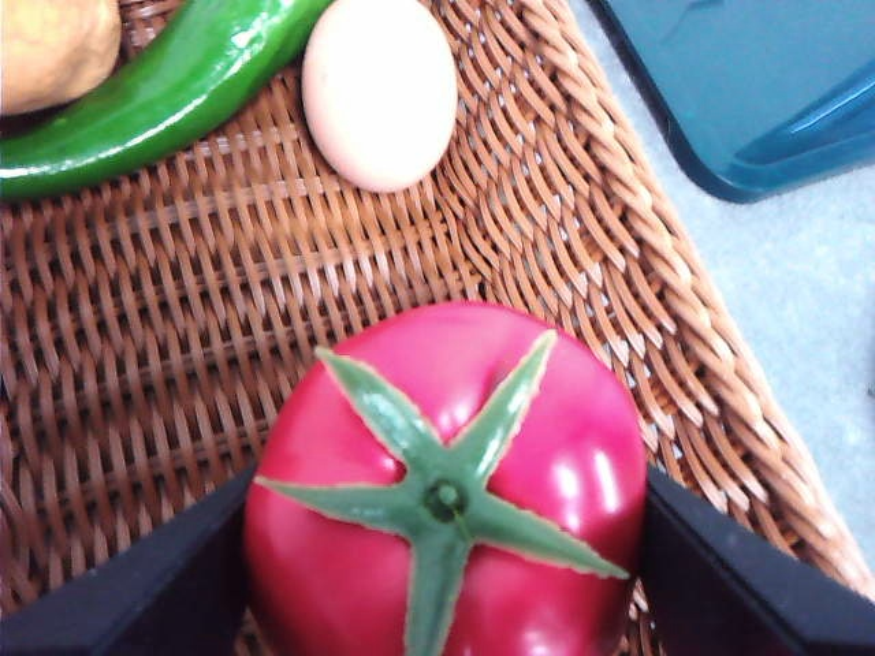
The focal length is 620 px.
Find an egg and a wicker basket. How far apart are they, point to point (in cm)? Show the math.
Egg: pixel (380, 89), depth ≈ 16.4 cm
Wicker basket: pixel (166, 356), depth ≈ 17.1 cm
Gap across the image ≈ 9.2 cm
Depth gap = 17.1 - 16.4 = 0.7 cm
Total distance = sqrt(gap across the image^2 + depth gap^2) = sqrt(9.2^2 + 0.7^2) = 9.2 cm
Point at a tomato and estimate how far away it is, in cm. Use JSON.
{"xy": [451, 479], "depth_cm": 8.4}
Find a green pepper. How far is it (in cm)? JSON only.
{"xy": [152, 96], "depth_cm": 16.7}
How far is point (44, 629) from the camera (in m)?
0.071
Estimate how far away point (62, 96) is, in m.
0.154
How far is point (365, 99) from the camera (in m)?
0.165
